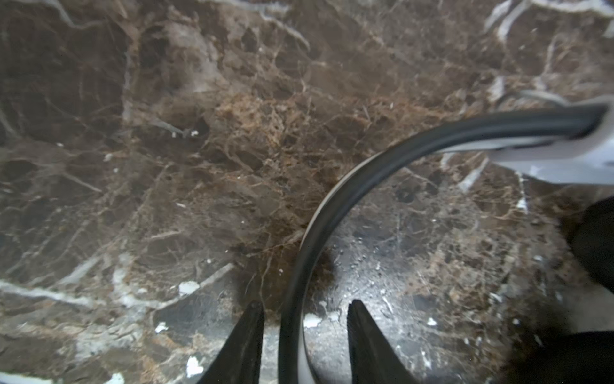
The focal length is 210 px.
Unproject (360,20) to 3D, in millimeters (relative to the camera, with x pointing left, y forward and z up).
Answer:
(-27, 103, 77)

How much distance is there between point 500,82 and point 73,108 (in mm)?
206

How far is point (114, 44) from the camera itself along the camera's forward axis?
9.5cm

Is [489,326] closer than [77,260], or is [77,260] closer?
[77,260]

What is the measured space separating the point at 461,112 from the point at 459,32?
0.04m

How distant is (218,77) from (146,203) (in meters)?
0.06

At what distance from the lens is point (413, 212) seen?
11.3 cm

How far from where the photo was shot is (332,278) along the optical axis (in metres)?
0.11

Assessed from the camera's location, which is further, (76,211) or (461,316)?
(461,316)

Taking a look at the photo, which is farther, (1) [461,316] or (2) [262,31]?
(1) [461,316]

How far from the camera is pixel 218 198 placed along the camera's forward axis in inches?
4.08

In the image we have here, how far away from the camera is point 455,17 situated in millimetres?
107

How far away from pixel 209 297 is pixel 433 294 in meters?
0.12

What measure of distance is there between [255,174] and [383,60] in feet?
0.27

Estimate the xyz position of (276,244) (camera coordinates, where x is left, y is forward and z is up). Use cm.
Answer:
(1.4, 10.8, -2.5)

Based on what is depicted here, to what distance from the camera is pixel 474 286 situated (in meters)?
0.12

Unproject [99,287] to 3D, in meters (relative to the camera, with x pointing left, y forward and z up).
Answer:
(0.097, 0.102, -0.042)

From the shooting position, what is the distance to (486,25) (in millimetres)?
109

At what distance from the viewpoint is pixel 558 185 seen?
0.389 ft

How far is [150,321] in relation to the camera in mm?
105

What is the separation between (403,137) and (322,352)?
0.11m
